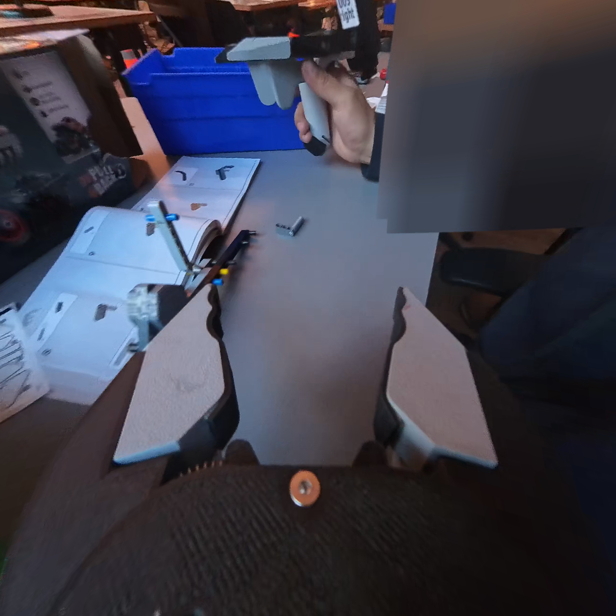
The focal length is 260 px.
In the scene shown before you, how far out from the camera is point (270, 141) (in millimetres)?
428

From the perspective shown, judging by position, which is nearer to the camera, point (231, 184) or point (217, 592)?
point (217, 592)

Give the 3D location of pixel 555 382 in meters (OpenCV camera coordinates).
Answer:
(0.172, 0.052, 0.180)

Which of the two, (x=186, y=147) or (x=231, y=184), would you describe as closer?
(x=231, y=184)

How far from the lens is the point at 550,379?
183mm

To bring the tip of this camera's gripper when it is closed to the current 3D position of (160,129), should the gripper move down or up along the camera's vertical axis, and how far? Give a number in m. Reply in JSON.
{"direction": "up", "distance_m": 0.254}

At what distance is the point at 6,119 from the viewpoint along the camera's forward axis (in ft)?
0.717

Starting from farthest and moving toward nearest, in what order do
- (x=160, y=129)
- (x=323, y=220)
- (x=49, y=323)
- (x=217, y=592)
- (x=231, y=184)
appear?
(x=160, y=129), (x=231, y=184), (x=323, y=220), (x=49, y=323), (x=217, y=592)

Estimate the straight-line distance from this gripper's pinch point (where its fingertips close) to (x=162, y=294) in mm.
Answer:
99

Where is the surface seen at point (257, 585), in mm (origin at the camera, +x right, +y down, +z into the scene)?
(-8, 42, 39)

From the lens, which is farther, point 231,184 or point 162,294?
point 231,184

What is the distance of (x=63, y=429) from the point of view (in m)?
0.166

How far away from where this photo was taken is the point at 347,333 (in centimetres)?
21.5

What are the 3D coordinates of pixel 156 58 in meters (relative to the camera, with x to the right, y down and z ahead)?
(-0.256, -0.420, 0.436)

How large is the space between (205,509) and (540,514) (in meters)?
0.064

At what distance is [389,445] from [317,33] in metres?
0.373

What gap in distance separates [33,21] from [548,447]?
227.1cm

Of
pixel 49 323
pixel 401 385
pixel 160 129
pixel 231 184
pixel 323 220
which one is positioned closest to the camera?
pixel 401 385

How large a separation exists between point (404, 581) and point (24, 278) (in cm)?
35.9

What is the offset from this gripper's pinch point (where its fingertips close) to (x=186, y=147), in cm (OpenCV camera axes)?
(-19.5, -24.3, 26.4)

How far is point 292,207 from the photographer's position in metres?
0.331

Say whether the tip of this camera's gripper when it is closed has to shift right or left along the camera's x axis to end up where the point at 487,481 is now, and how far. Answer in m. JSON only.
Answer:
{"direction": "right", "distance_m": 0.038}

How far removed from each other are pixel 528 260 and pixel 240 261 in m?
0.416

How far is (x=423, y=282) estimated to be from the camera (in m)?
0.252

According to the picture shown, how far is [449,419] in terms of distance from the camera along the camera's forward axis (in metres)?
0.066

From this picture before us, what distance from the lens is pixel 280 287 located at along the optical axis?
0.245 metres

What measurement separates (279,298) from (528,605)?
0.702 ft
